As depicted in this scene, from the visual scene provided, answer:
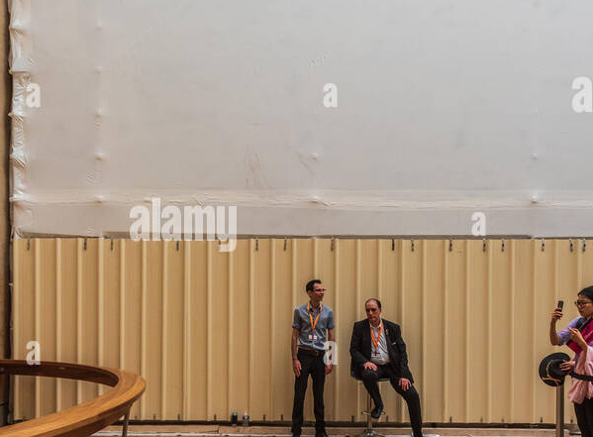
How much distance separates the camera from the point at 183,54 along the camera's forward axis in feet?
28.8

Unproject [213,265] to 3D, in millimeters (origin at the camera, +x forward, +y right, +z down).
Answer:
(8614, -923, 514)

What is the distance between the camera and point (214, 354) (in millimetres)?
8565

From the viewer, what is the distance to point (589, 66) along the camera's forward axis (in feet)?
30.1

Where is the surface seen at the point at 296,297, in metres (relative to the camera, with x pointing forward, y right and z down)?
(8.67, -0.01, 0.87)

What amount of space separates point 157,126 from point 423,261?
3266 mm

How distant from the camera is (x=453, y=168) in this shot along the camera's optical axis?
8962 mm

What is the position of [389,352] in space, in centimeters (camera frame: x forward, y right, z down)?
(823, 94, 138)

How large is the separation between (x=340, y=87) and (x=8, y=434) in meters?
6.13

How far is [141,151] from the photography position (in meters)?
8.68

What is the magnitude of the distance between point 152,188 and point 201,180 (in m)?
0.55

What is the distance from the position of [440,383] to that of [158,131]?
414 centimetres

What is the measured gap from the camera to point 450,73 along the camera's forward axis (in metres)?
9.04

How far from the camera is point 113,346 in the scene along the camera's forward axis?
27.7 ft

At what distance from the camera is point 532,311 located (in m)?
8.86

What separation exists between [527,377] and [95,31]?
604cm

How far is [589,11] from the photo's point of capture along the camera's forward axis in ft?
30.2

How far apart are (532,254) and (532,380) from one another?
135 cm
